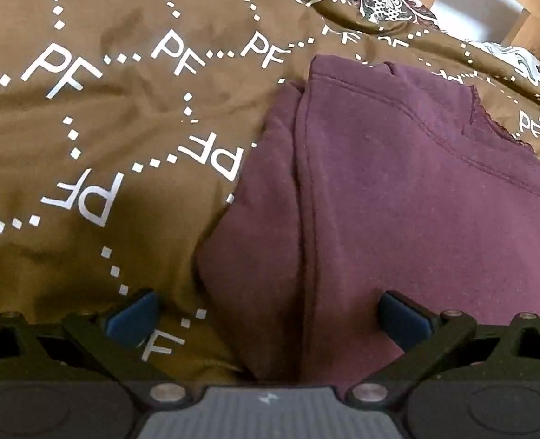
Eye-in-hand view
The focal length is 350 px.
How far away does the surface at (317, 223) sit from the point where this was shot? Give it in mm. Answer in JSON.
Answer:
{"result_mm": 152}
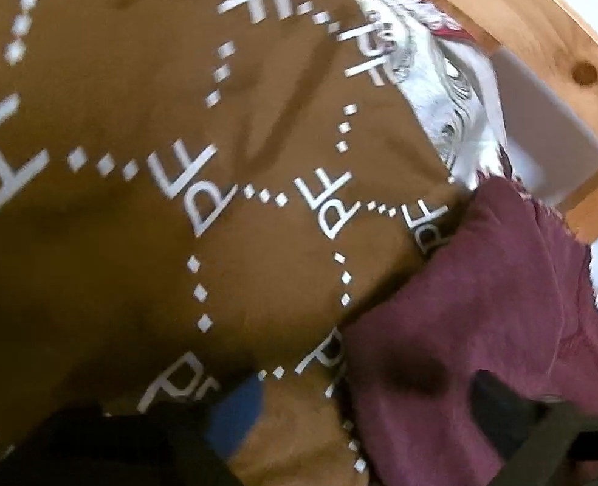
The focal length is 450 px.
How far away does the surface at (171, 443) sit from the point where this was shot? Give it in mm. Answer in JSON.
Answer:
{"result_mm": 78}
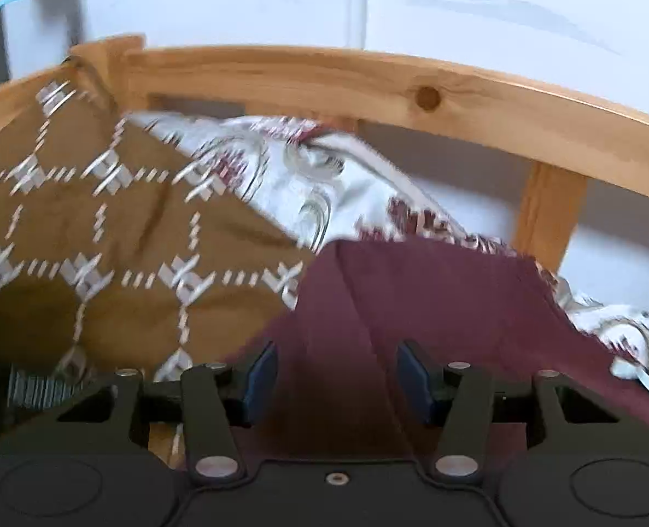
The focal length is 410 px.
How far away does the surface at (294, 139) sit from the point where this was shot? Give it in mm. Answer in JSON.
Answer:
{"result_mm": 339}
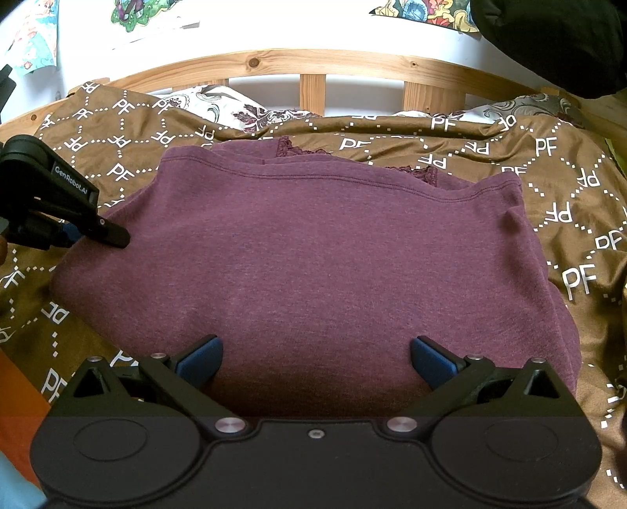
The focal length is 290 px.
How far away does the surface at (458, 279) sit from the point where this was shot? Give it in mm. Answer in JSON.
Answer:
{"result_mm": 191}
